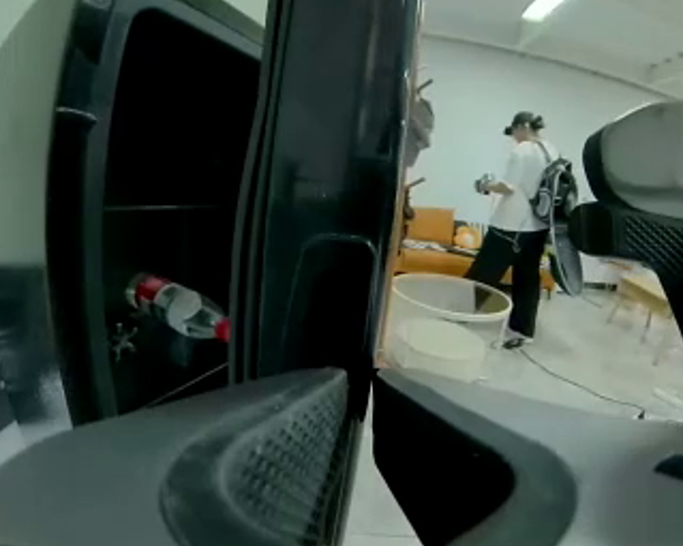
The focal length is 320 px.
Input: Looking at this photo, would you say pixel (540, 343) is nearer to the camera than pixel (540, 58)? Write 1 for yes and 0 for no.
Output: 1
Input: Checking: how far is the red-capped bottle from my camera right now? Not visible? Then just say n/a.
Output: The red-capped bottle sits about 46.0 cm away.
